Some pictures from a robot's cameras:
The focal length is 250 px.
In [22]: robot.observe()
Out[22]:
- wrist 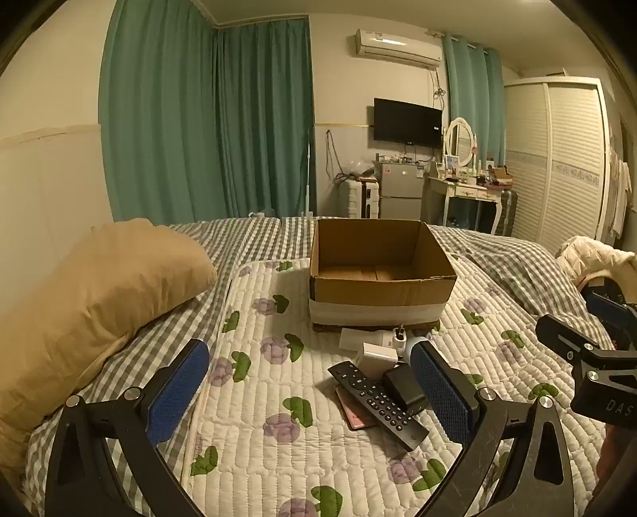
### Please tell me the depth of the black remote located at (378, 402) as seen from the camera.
I'd say 0.23 m.

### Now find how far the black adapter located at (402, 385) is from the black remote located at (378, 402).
That's roughly 0.04 m.

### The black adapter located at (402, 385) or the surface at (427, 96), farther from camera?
The surface at (427, 96) is farther.

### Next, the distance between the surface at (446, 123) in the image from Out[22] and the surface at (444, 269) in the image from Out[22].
About 2.34 m, straight-line.

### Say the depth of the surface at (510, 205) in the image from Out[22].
Around 1.69 m.

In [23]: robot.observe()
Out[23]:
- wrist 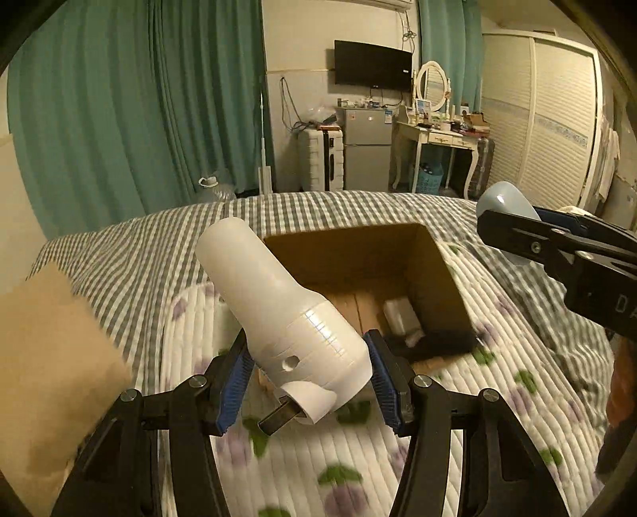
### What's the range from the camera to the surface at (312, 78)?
Maybe 1.50 m.

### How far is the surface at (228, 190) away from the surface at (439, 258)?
Approximately 1.49 m.

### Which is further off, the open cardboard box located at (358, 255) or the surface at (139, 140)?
The surface at (139, 140), by depth.

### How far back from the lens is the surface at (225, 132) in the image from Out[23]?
The surface at (225, 132) in the image from Out[23] sits about 1.65 m away.

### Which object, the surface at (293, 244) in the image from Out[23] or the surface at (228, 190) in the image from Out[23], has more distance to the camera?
It would be the surface at (228, 190) in the image from Out[23].

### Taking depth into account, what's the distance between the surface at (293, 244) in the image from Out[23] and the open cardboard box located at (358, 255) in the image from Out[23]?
Roughly 0.08 m.

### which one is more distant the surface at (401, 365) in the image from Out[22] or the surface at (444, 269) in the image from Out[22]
The surface at (444, 269) in the image from Out[22] lies farther out.

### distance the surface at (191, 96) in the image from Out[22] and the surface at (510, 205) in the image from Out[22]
Approximately 2.85 m.

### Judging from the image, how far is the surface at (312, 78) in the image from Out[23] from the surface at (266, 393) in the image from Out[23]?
Roughly 2.09 m.

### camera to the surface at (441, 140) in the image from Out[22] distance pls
1.84 m or so.

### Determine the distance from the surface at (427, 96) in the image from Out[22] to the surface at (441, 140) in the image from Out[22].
~0.47 m

